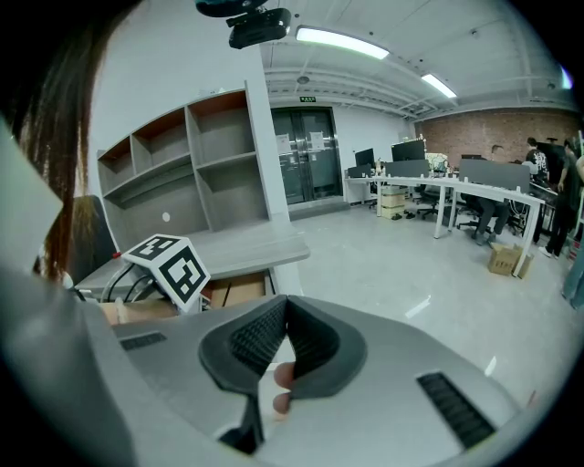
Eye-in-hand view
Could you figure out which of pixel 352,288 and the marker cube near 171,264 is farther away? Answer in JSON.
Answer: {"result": "pixel 352,288"}
